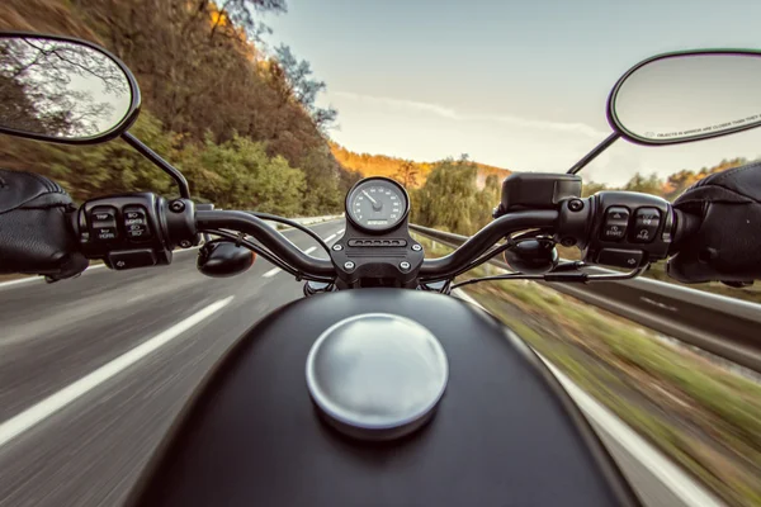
Is the mirror stem seen at (159,164) or is the speedometer dial the farther one from the camera? -> the speedometer dial
Which is nearer to us in this shot, the handlebar control switch seen at (126,230) or the motorcycle handlebar seen at (327,266)? -> the handlebar control switch
Which of point (212,219) and the chrome fuel cap is the camera farther from? -> point (212,219)
Which one is less deep in the scene, point (535,207) or point (203,435)? -> point (203,435)
